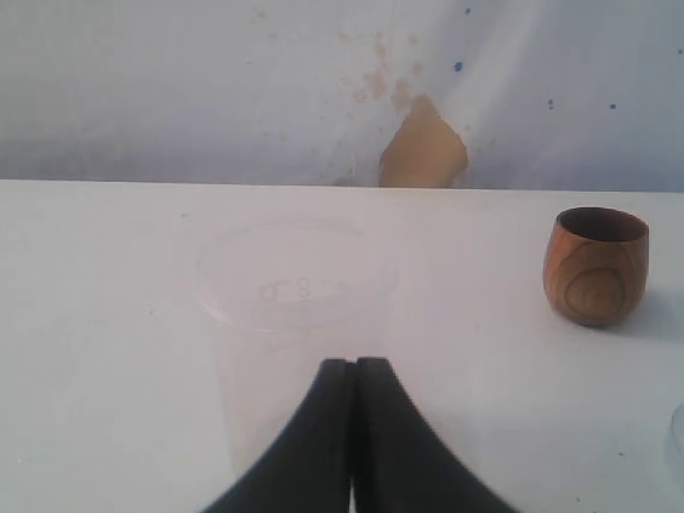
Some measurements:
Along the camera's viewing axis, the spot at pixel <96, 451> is 0.37 metres out.
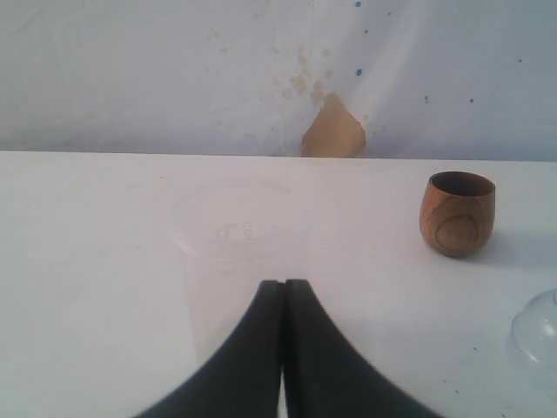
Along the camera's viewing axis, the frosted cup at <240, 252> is 0.26 metres out.
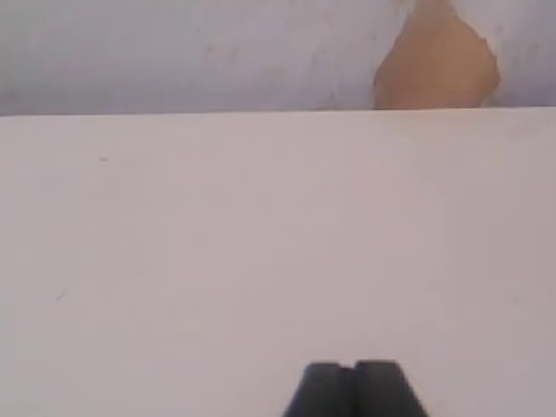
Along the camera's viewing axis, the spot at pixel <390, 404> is 0.10 metres out.
